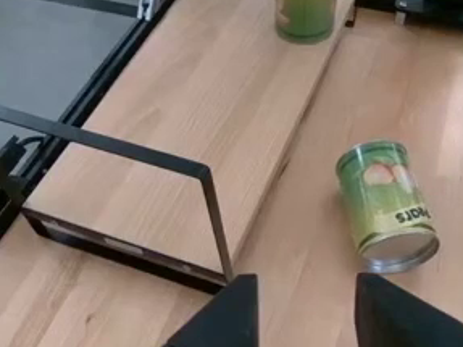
What gripper opening do I need for the green-labelled can seen at <387, 213> (inches)? -> Width-wise, the green-labelled can seen at <387, 213> comes in at 2.4 inches.
What length does the green-labelled can seen at <387, 213> have (inches)? -> The maximum extent of the green-labelled can seen at <387, 213> is roughly 4.6 inches.
